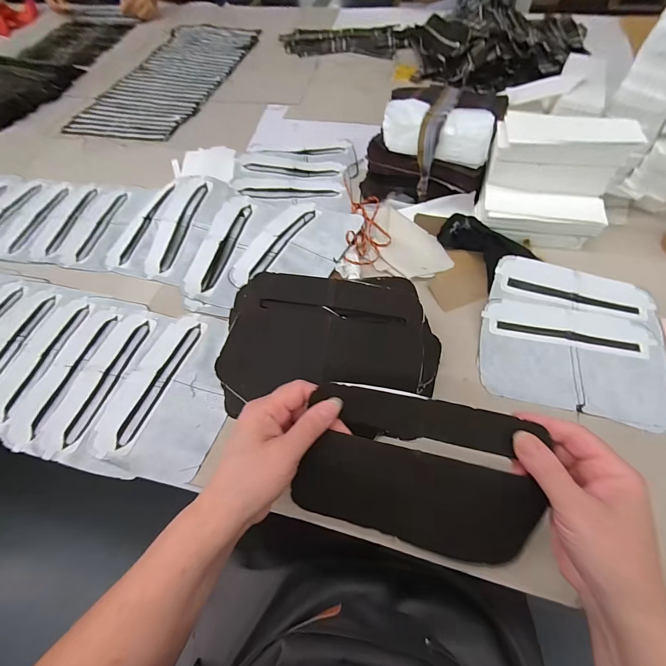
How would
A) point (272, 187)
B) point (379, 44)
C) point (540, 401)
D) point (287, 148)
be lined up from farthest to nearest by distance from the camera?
point (379, 44) → point (287, 148) → point (272, 187) → point (540, 401)

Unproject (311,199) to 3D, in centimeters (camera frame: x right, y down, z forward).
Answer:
(-3.6, -22.1, 57.0)

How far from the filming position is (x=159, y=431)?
0.368 m

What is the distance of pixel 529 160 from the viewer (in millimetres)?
456

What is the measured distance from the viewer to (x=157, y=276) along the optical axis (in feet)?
1.639

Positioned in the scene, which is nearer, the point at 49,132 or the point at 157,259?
the point at 157,259

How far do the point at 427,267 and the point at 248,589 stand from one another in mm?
485

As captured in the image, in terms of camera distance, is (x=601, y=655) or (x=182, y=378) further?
(x=182, y=378)

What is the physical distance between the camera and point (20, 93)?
789 mm

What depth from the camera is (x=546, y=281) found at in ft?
1.461

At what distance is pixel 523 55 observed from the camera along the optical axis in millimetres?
714

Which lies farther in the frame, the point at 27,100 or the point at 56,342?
the point at 27,100

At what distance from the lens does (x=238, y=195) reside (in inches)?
21.73

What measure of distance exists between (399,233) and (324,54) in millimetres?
678

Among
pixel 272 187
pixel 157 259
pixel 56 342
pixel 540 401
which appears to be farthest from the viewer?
pixel 272 187

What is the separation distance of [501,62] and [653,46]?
0.394 meters

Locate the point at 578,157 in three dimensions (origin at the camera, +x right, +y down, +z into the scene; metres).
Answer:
(0.315, -0.226, 0.441)

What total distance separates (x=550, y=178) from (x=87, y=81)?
1140 mm

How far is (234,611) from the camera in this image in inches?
16.78

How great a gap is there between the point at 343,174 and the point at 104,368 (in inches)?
18.91

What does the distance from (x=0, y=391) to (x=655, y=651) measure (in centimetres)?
62.6

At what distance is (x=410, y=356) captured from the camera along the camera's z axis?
35.9 cm

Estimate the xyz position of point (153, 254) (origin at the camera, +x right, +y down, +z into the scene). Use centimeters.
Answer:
(-27.3, -11.9, 52.1)
